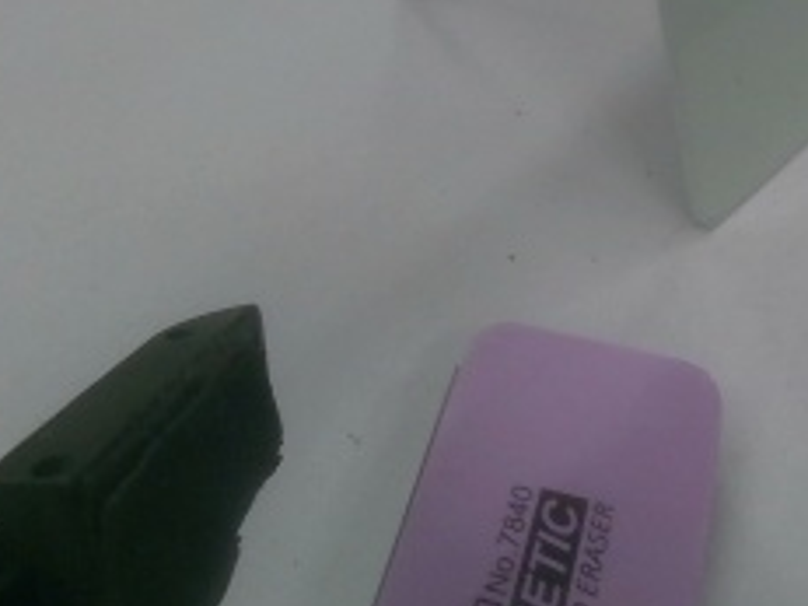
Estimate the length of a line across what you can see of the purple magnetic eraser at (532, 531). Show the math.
Physical size ≈ 5.1 cm
Edge pixels: (406, 514), (704, 556)
Size in the image = √((704 − 406)² + (556 − 514)²) = 301 px
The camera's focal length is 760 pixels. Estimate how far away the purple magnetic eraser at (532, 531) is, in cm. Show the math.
Distance = focal length × physical size / size in the image = 760 × 5.1 / 301 = 12.9 cm
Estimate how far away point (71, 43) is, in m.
0.240
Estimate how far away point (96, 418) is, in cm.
6.7
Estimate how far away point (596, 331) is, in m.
0.181
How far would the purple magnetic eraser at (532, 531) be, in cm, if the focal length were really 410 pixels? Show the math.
Distance = focal length × physical size / size in the image = 410 × 5.1 / 301 = 6.9 cm
